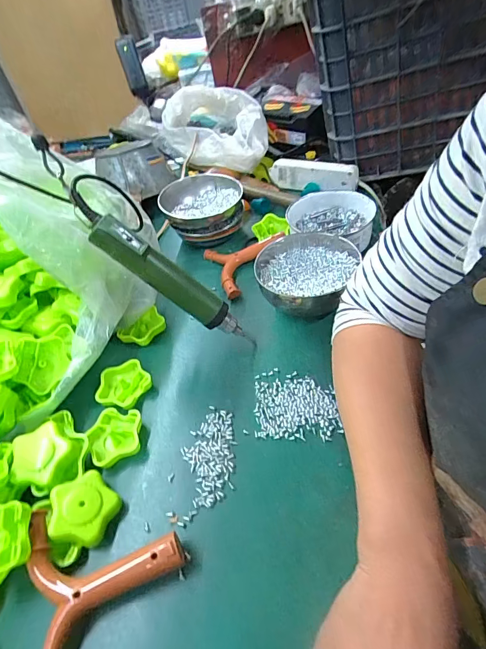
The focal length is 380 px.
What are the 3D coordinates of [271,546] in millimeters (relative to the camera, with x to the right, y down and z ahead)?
(27, 205, 346)

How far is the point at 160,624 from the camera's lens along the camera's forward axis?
0.323m

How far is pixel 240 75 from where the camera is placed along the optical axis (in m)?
0.808

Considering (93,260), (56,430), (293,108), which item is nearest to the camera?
(56,430)

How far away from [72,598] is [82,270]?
330 millimetres

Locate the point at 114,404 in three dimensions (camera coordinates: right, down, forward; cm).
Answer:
(-15.6, 9.7, 45.7)

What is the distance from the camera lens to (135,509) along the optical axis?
0.388 meters

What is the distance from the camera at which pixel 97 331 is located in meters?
0.482

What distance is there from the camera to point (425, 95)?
55.3cm

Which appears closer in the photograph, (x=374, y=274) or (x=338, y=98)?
(x=374, y=274)

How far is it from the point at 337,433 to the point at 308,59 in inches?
29.54

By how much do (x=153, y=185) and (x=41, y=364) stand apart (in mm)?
421

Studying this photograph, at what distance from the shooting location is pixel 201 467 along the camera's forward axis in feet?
1.322

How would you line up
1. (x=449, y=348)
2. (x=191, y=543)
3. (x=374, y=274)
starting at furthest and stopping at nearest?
(x=191, y=543) → (x=374, y=274) → (x=449, y=348)

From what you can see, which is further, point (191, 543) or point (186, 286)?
point (186, 286)

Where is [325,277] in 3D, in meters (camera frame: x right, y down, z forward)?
(0.115, -0.065, 0.521)

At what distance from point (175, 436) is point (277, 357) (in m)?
0.160

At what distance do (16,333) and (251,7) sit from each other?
2.159ft

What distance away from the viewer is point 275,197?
2.278 ft

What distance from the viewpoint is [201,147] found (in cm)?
72.4

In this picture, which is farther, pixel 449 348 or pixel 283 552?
pixel 283 552

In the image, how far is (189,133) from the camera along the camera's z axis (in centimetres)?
73.3

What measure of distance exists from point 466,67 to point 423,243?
0.425 meters
